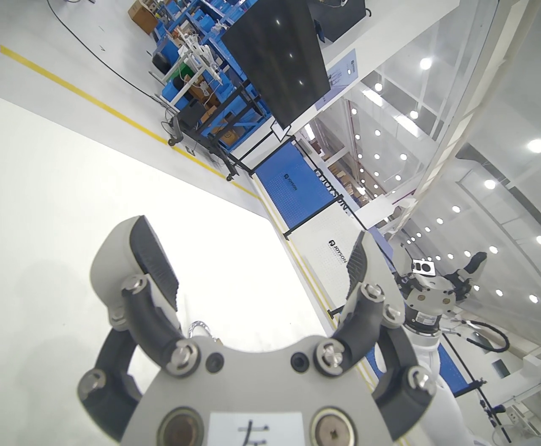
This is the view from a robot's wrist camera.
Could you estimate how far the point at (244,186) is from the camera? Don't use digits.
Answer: three hundred forty-four centimetres
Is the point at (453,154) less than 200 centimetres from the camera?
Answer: nope
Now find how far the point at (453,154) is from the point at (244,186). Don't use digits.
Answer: four hundred forty-two centimetres
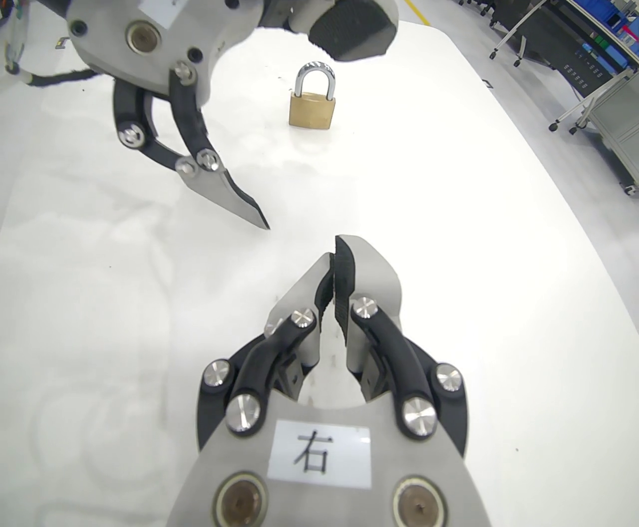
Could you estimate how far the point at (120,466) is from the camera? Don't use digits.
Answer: twelve centimetres
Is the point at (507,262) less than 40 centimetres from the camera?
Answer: yep
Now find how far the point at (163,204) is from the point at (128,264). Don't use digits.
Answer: five centimetres
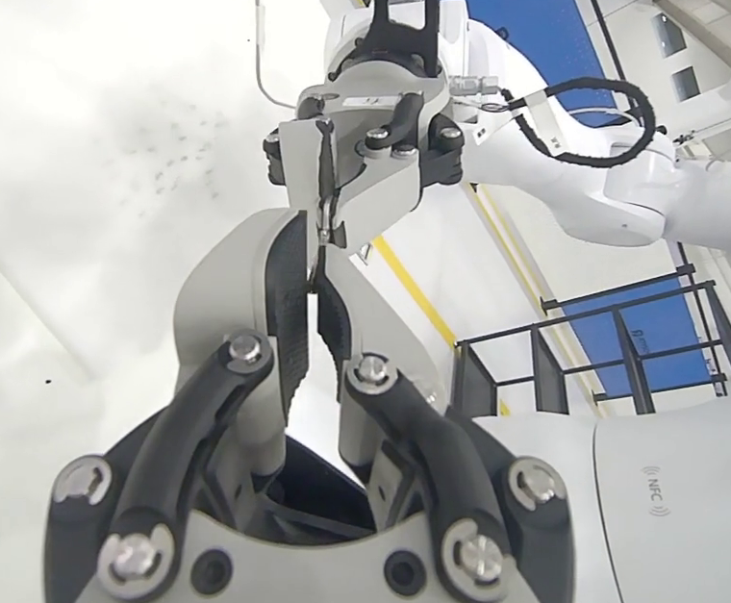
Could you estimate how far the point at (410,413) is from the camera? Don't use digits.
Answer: nine centimetres
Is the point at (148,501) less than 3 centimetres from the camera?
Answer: nope
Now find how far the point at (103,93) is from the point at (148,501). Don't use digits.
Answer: twenty-eight centimetres
